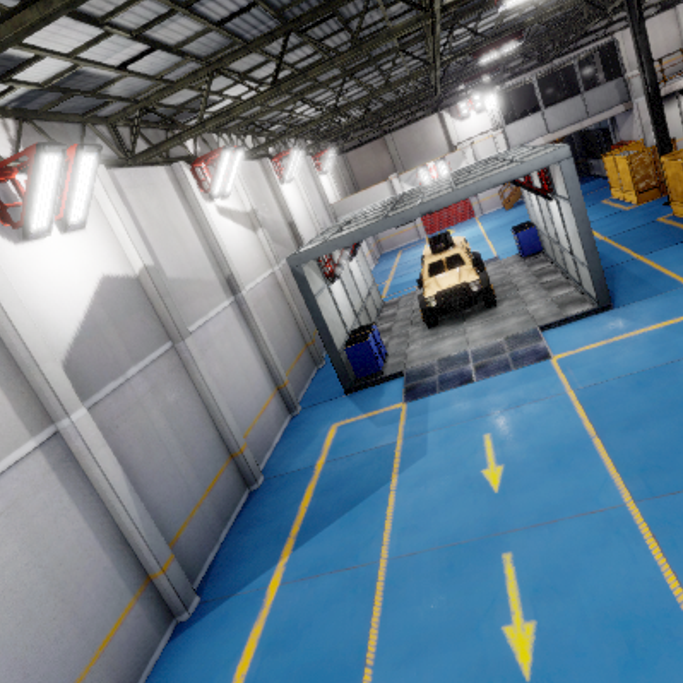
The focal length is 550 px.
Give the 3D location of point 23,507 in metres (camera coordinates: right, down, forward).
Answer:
(-4.39, 2.30, 7.64)

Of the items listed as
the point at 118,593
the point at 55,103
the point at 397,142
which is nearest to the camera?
the point at 118,593

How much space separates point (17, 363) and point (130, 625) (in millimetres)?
4438

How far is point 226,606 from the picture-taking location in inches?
372

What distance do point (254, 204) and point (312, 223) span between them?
304 inches

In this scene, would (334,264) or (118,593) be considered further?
(334,264)

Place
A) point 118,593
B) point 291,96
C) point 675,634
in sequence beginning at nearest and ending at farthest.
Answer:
point 675,634 < point 118,593 < point 291,96

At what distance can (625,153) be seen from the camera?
25379 mm

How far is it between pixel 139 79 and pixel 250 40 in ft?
8.08

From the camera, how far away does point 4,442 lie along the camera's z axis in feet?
25.3

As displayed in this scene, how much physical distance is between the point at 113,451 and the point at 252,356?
21.8ft

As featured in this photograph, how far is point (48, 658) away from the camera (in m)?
7.23

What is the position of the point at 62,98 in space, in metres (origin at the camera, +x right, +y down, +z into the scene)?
(-5.22, -4.54, 10.55)

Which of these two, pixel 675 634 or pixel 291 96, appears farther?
pixel 291 96

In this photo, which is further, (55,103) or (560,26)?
(560,26)

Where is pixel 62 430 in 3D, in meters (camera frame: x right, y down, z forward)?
(-4.34, 1.40, 8.63)

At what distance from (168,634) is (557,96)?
132 feet

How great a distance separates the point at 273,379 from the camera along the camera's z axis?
16709 millimetres

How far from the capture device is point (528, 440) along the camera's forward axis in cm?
1046

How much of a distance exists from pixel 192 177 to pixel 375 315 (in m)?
10.4

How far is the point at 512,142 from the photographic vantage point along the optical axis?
2862 cm

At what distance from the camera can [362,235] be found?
15.3 meters

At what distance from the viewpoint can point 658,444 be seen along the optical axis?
347 inches
